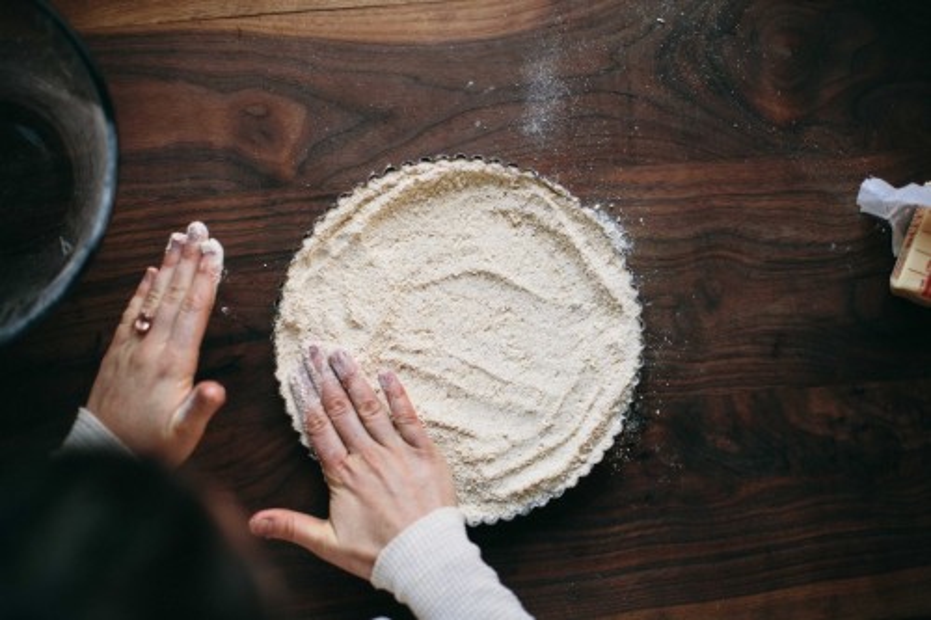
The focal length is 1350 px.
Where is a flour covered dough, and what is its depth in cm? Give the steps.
Position in the image: (475, 321)
Edge pixels: (337, 205), (613, 436)
Size in the image = √((613 − 337)² + (436 − 205)²) = 360 px
Physical size ≈ 26.5 cm
Depth = focal length × physical size ÷ size in the image = 1350 × 26.5 ÷ 360 = 99.4 cm
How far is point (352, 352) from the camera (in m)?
0.989
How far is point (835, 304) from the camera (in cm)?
105.9
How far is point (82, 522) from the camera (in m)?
0.746
